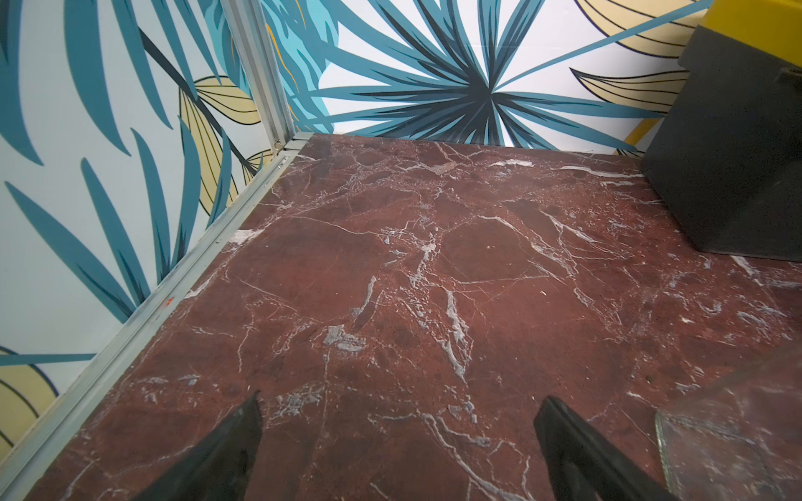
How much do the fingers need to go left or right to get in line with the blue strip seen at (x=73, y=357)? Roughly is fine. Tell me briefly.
For the blue strip seen at (x=73, y=357): 27 centimetres to the left.
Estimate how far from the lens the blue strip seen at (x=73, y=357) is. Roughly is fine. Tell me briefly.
I'd say 23 centimetres.
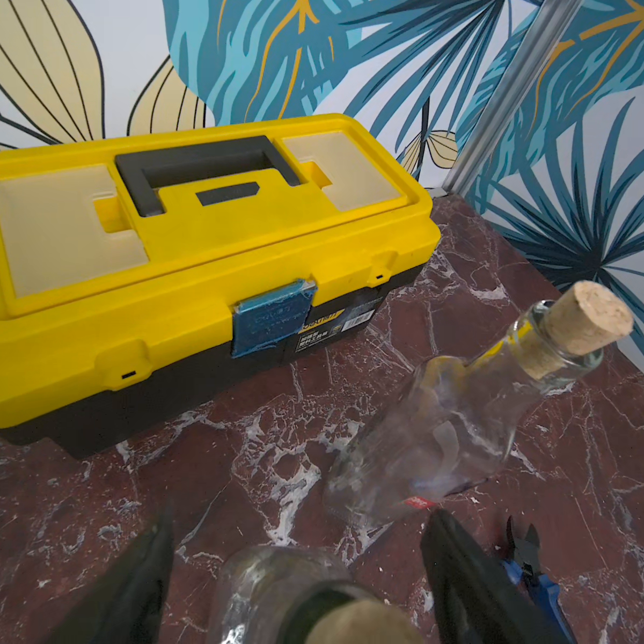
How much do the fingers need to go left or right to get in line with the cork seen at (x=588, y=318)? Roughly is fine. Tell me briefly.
For the cork seen at (x=588, y=318): 10 centimetres to the right.
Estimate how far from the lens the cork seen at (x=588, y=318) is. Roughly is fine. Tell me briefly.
I'd say 12 centimetres.
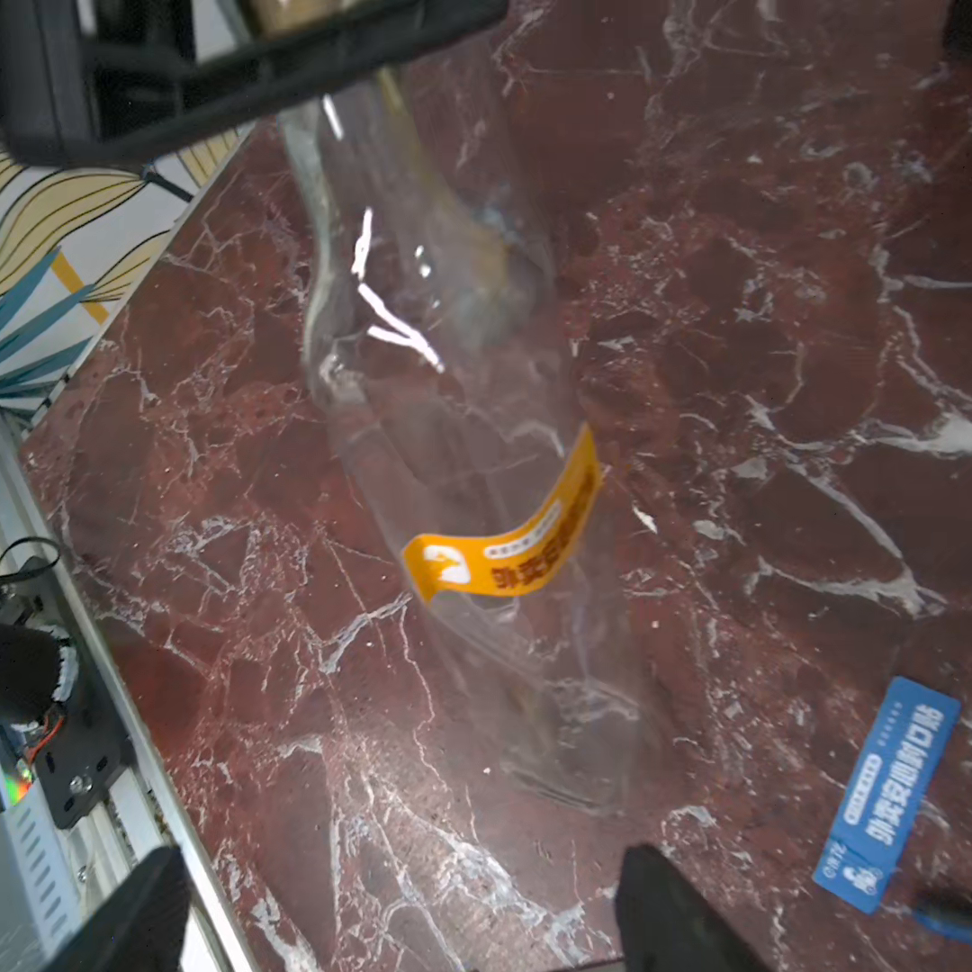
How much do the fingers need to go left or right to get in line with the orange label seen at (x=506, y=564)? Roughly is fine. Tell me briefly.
For the orange label seen at (x=506, y=564): 3 centimetres to the right.
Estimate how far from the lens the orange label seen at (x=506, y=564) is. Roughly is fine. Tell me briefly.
I'd say 16 centimetres.
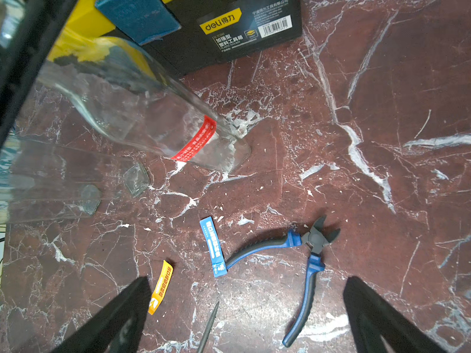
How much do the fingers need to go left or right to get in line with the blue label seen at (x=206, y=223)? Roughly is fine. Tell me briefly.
For the blue label seen at (x=206, y=223): 6 centimetres to the left.
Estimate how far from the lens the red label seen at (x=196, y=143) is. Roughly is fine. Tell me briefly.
I'd say 18 centimetres.
